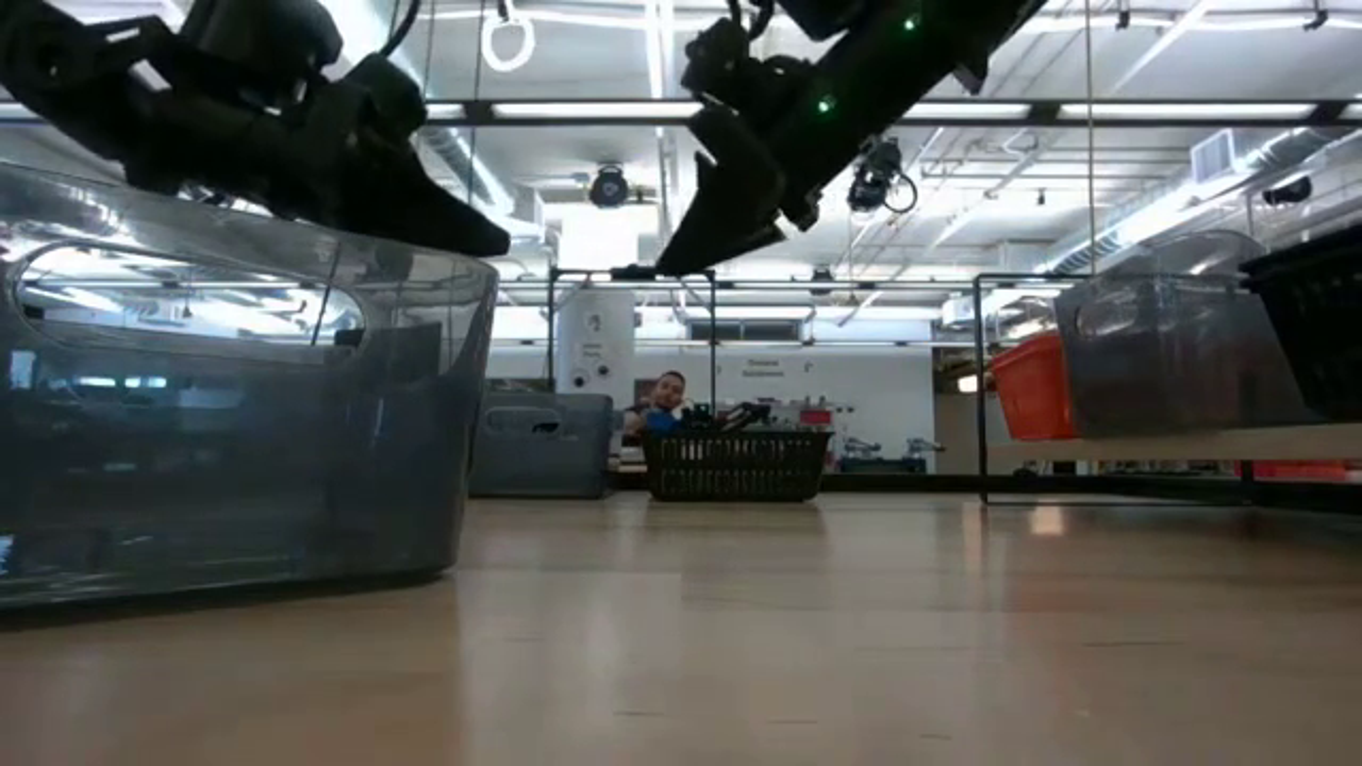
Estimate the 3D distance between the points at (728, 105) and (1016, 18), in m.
0.19
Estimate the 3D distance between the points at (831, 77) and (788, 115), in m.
0.03
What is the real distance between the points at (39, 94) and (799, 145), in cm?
41.9
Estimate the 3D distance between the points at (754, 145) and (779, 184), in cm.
2.2
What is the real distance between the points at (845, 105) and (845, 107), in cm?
0.1
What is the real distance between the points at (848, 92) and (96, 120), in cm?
42.3
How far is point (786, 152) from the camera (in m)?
0.39
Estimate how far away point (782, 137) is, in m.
0.39
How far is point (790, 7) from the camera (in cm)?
40.2
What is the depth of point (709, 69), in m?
0.39
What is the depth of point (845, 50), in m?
0.38
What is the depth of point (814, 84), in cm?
38.6
